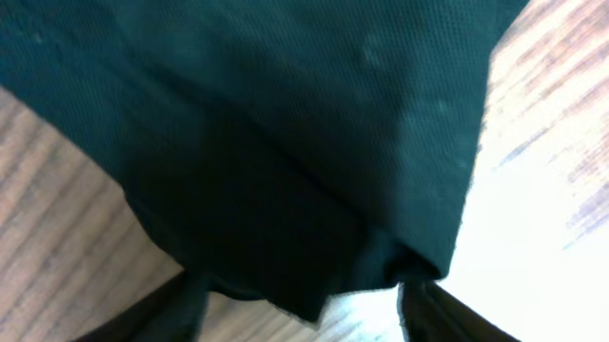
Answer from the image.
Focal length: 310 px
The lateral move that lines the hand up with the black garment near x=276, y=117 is 7 mm to the left.
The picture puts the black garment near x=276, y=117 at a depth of 82 mm.
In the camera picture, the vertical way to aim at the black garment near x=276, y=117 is up.
